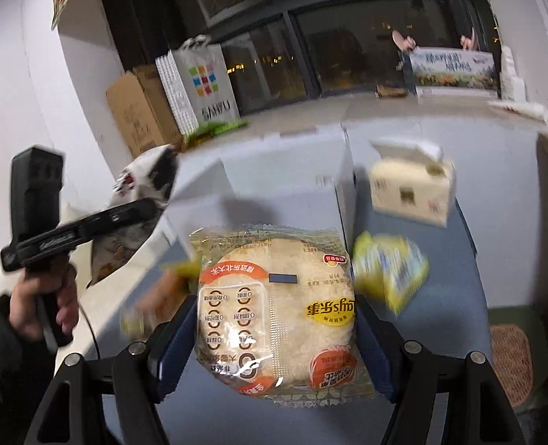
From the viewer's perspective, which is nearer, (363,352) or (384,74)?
(363,352)

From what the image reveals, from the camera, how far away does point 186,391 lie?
0.704 feet

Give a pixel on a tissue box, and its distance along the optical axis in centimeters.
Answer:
[412,191], 31.7 centimeters

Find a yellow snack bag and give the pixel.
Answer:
(390,270)

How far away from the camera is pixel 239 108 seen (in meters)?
1.103

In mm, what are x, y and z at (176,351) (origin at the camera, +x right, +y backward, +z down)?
(-35, -72, 45)

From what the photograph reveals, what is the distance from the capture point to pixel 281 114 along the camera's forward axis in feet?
2.595

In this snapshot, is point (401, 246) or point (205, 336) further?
point (401, 246)

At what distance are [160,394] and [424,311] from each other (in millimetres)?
259

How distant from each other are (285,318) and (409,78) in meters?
0.844

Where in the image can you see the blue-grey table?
[448,278]

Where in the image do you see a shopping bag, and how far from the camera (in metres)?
[198,84], 0.849 metres

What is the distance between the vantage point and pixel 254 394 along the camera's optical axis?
3.13 inches

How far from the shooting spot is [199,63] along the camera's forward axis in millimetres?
825

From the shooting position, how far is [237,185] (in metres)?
0.550

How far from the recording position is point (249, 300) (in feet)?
0.324

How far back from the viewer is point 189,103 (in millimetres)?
818

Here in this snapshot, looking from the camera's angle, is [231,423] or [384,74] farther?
[384,74]

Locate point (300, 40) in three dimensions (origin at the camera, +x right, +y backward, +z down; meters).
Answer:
(0.107, -0.789, -0.749)

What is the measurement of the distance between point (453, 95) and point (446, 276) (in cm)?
62.3

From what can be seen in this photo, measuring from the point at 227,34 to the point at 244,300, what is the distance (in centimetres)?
117.3
